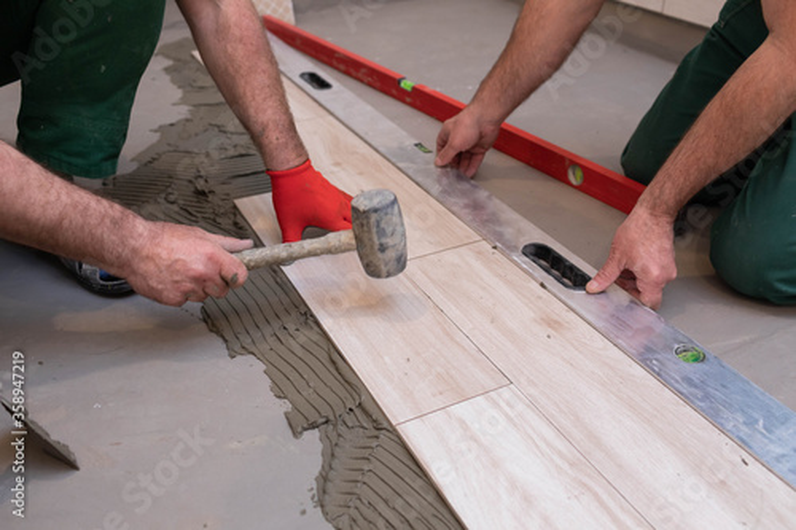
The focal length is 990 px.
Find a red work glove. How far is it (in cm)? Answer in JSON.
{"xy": [308, 202], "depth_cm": 163.3}
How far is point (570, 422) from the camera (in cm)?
133.2
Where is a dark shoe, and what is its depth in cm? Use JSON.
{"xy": [97, 279], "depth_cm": 155.9}
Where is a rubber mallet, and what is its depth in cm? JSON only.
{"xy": [362, 236], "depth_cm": 140.3}
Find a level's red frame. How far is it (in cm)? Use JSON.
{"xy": [448, 109], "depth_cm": 217.2}
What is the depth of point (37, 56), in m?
1.568
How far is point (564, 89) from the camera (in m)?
2.406
